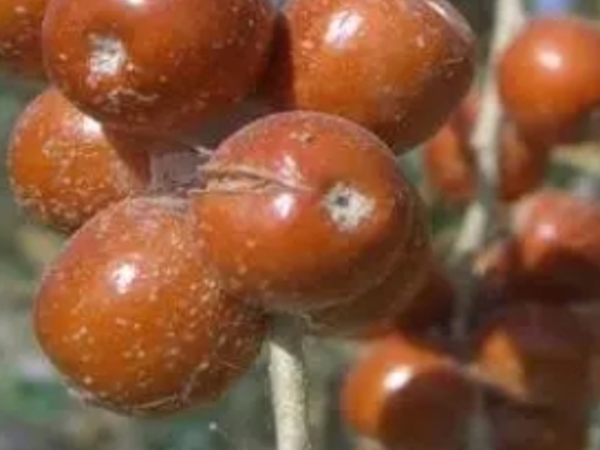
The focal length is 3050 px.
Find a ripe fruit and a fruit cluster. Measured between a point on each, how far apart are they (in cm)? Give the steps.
Ripe fruit: at (157, 34), depth ~ 17.8 cm
Fruit cluster: at (204, 51), depth ~ 17.9 cm
Difference across the image ~ 0.3 cm
Depth difference = 17.9 - 17.8 = 0.1 cm
Distance = sqrt(difference across the image**2 + depth difference**2) = sqrt(0.3**2 + 0.1**2) = 0.3 cm
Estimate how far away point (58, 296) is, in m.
0.181
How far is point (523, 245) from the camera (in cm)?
25.2
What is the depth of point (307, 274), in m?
0.174
